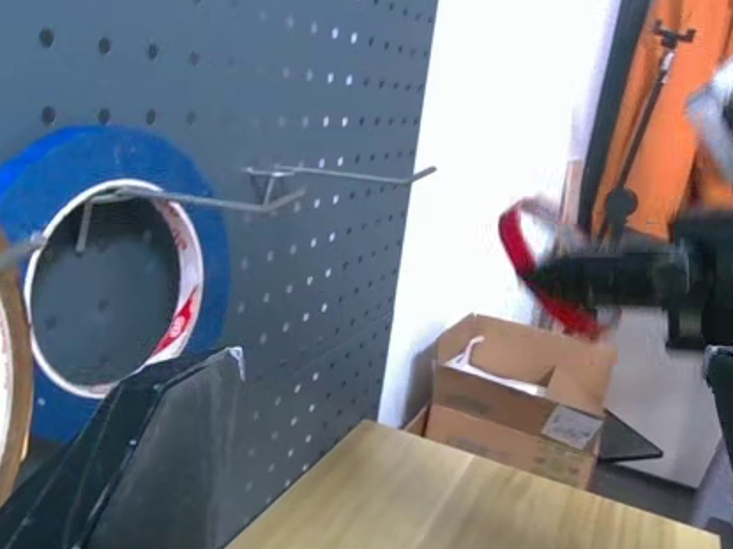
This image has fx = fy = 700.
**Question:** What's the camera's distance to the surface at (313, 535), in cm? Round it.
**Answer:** That's 43 centimetres.

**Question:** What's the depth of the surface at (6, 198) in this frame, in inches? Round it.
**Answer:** It's 8 inches away.

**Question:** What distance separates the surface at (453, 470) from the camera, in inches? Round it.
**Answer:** 21 inches from the camera.

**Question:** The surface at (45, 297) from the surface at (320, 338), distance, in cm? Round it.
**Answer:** Looks like 24 centimetres.

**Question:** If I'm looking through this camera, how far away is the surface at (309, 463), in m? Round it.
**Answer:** 0.50 metres, roughly.

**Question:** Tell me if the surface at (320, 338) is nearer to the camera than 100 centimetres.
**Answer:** Yes

